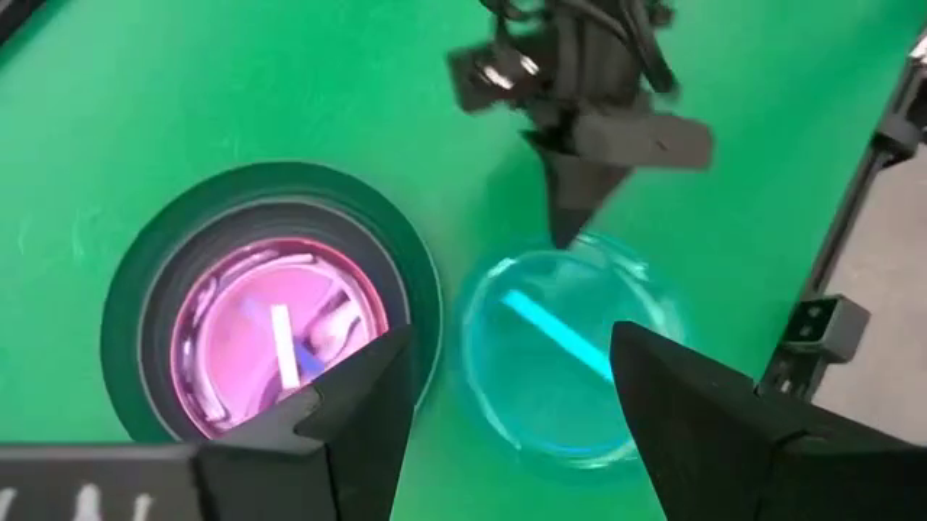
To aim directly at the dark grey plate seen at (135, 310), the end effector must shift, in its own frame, down.
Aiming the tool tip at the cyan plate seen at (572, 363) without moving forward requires 7 cm right and 14 cm down.
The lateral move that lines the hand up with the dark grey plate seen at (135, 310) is 26 cm left.
